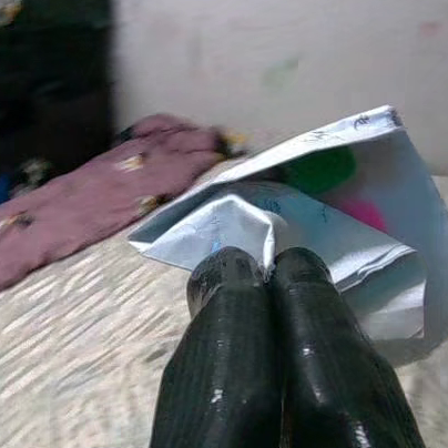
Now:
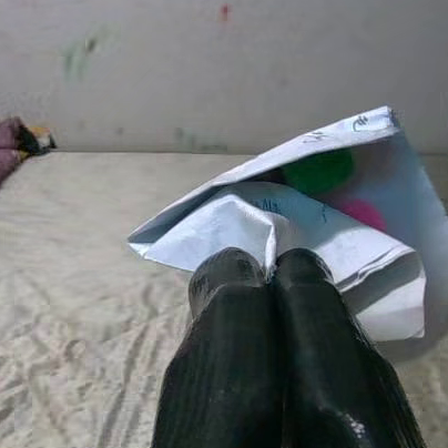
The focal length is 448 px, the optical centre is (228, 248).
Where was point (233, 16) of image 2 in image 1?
[441, 32]
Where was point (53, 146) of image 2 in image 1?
[245, 152]
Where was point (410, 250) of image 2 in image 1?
moved
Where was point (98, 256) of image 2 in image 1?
hidden
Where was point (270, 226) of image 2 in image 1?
moved
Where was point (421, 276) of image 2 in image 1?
moved
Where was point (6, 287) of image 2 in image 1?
hidden
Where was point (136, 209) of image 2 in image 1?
hidden
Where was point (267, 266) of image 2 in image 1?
moved
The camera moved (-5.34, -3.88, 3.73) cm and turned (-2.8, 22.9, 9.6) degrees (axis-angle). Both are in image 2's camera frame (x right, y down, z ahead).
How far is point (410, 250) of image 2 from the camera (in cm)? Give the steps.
In image 1: it moved, so can't triangulate
Depth ≈ 12.1 cm
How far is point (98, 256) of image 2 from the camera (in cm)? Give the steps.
In image 1: hidden, so can't triangulate
Depth ≈ 83.0 cm
